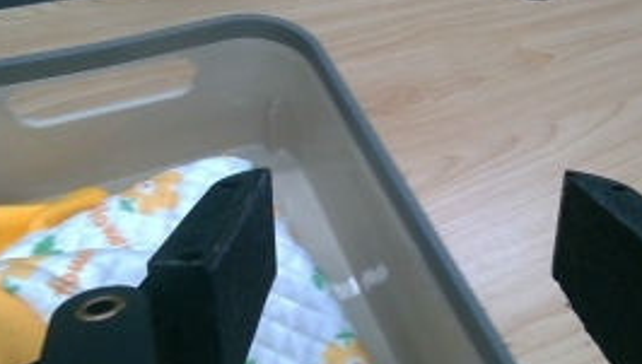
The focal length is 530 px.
### i need the depth for pixel 298,329
A) 219 mm
B) 144 mm
C) 501 mm
D) 331 mm
A

### What's farther from the viewpoint: pixel 148,119 or pixel 288,345?
A) pixel 288,345
B) pixel 148,119
B

### How far back is pixel 553,25 relative to pixel 607,191, as seen by the camera?
A) 705 mm
B) 330 mm
C) 1504 mm
B

